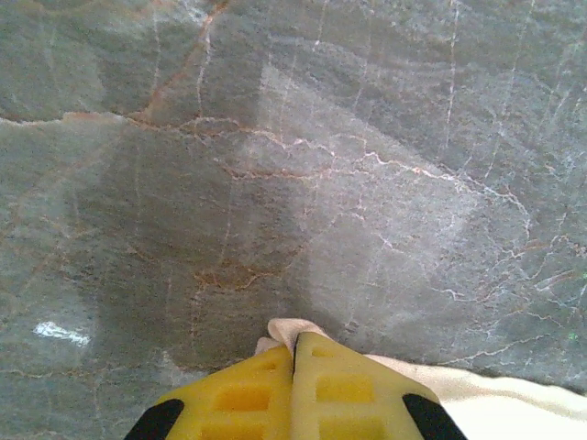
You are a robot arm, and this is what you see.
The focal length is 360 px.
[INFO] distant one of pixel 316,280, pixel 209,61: pixel 316,280
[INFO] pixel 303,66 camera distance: 7.5 centimeters
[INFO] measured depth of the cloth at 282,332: 9.3 centimeters
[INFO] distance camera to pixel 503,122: 9.1 centimeters
